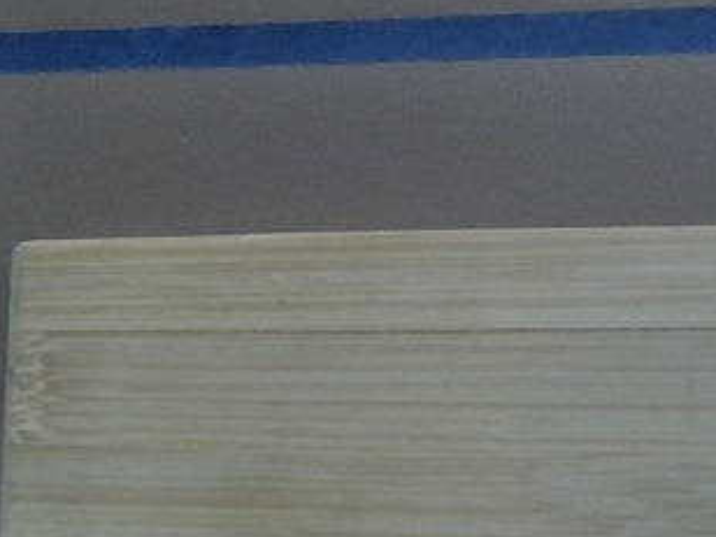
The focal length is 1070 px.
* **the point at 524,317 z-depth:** 21.2 centimetres
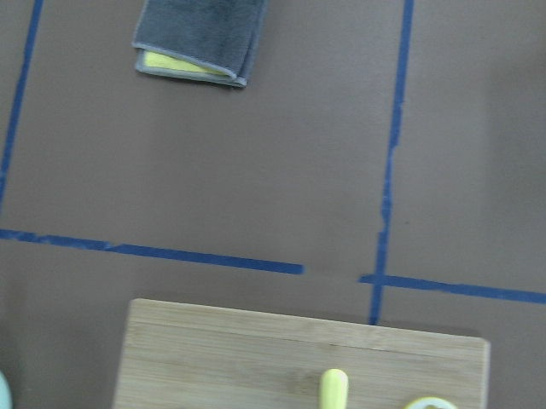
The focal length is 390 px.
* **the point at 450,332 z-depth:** 37.0 centimetres
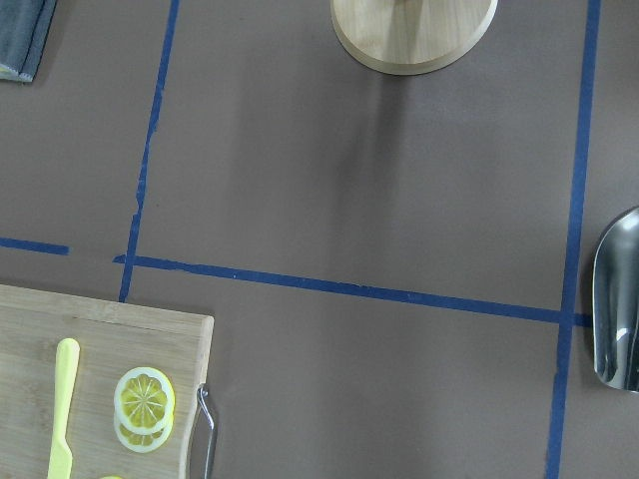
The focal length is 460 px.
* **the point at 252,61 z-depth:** 45.8 centimetres
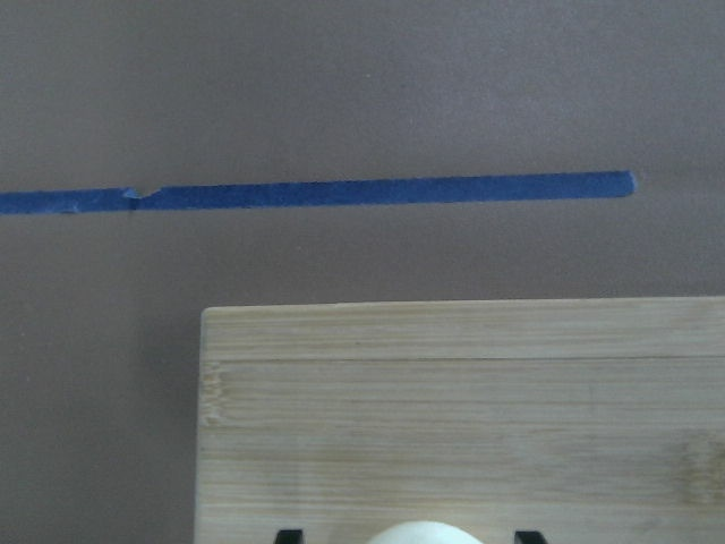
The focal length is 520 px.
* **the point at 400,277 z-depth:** 20.2 centimetres
